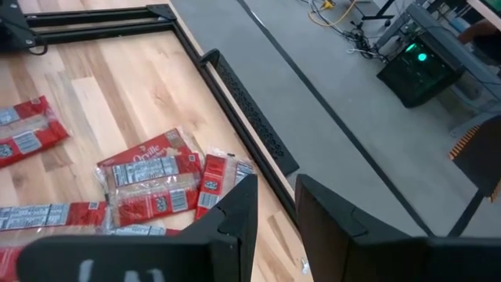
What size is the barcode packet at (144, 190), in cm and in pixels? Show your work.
True span ≈ 16.1 cm
Endpoints: (106, 197), (198, 182)
Apparent span = sqrt((198 - 106)^2 + (197 - 182)^2) = 93 px
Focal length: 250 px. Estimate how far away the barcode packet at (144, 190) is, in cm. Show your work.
Distance from the camera = focal length * true span / apparent span = 250 * 16.1 / 93 = 43.3 cm
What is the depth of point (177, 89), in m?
0.600
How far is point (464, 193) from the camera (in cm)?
218.2
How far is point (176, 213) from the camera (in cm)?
46.5
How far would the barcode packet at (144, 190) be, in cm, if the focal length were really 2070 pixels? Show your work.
Distance from the camera = focal length * true span / apparent span = 2070 * 16.1 / 93 = 358.4 cm
